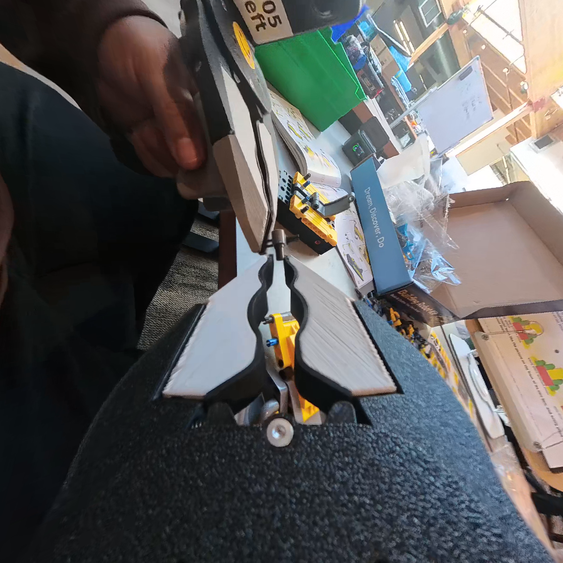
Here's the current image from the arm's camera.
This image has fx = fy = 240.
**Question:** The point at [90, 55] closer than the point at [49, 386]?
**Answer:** Yes

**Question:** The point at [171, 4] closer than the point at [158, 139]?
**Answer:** No

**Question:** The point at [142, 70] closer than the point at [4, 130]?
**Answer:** Yes

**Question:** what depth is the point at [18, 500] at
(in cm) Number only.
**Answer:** 13.9

